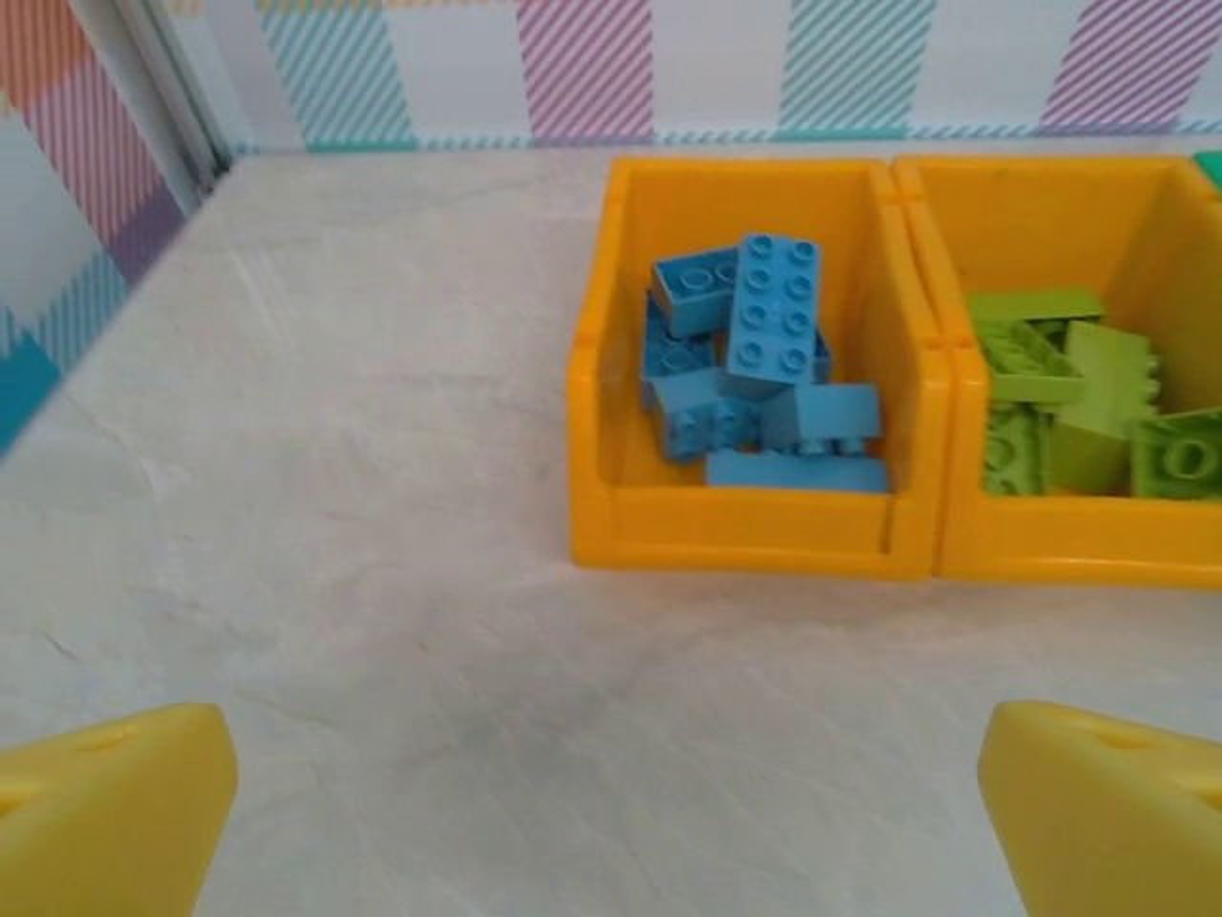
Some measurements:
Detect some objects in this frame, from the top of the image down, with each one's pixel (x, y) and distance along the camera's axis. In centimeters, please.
1. orange plastic bin: [1142, 234]; 31.5 cm
2. blue toy brick: [694, 293]; 31.6 cm
3. green toy brick: [1007, 306]; 31.8 cm
4. blue toy brick: [772, 331]; 28.1 cm
5. blue toy brick: [663, 354]; 32.3 cm
6. blue toy brick: [823, 356]; 31.9 cm
7. green toy brick: [1024, 365]; 27.4 cm
8. blue toy brick: [684, 405]; 29.2 cm
9. blue toy brick: [804, 419]; 26.1 cm
10. blue toy brick: [736, 419]; 29.2 cm
11. green toy brick: [1091, 434]; 27.0 cm
12. green toy brick: [1016, 444]; 27.6 cm
13. green toy brick: [1173, 455]; 25.3 cm
14. blue toy brick: [722, 469]; 26.9 cm
15. orange plastic bin: [629, 507]; 25.2 cm

